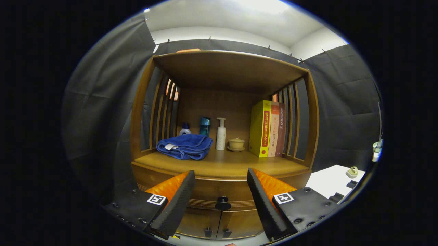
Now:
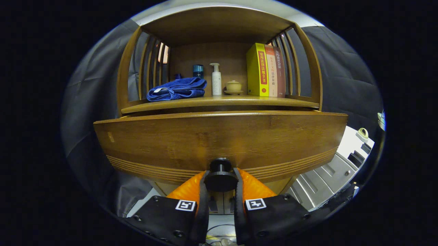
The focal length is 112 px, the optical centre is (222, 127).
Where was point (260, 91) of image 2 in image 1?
[260, 153]
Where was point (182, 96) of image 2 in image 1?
[191, 157]
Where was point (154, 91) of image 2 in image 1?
[165, 146]
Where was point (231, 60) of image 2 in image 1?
[237, 113]
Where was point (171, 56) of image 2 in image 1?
[181, 99]
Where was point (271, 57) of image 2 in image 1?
[275, 117]
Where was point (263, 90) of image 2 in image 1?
[263, 152]
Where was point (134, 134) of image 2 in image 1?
hidden
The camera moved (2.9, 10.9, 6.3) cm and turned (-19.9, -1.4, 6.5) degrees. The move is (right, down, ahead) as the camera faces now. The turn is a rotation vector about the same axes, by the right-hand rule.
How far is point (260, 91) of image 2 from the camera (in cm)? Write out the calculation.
Match in image 1: (260, 153)
Lens distortion: too large to triangulate
Depth by eye ~ 41.0 cm
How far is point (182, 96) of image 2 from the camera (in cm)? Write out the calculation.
Match in image 1: (191, 157)
Lens distortion: too large to triangulate
Depth by eye ~ 31.5 cm
